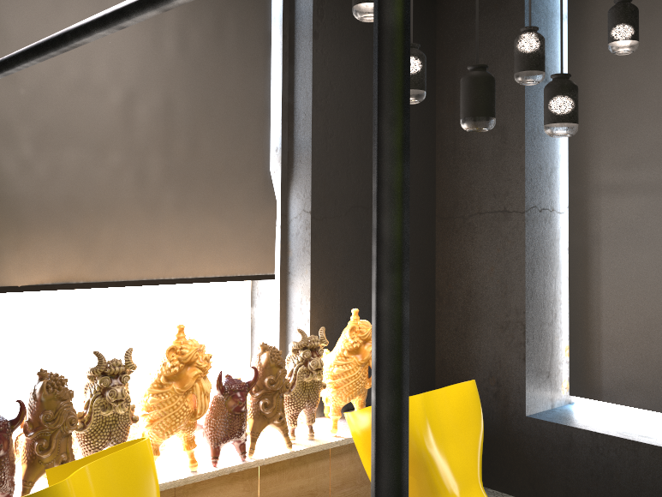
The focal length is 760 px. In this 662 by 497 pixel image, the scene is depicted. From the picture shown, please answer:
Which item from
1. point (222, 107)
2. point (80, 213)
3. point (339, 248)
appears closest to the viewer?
point (80, 213)

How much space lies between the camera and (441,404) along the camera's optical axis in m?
3.54

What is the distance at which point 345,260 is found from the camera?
4522 mm

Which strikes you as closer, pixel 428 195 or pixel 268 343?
pixel 268 343

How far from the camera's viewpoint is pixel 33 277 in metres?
3.46

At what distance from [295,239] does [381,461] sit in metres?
4.19

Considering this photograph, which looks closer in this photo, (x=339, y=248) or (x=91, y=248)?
(x=91, y=248)

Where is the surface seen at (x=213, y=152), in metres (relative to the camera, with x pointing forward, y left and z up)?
(4.12, 0.65, 0.53)

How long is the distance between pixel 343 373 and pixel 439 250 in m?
1.44

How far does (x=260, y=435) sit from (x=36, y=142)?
1843 mm

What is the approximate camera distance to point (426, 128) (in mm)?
4999

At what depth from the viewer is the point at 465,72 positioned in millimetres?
4871

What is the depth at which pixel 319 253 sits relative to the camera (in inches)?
172

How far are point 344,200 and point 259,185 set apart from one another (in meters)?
0.53

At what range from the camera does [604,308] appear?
469cm

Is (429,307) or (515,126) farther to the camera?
(429,307)

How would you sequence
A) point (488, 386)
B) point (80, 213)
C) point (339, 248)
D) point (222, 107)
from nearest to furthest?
point (80, 213) → point (222, 107) → point (339, 248) → point (488, 386)

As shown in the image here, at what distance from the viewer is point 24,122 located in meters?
3.39

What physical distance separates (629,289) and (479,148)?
4.00 ft

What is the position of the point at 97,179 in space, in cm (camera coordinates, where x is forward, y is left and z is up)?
(366, 114, 34)

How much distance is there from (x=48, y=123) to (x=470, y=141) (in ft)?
8.58

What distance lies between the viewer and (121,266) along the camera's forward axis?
377 cm

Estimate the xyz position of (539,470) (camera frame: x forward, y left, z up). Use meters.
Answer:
(4.56, -1.21, -1.29)
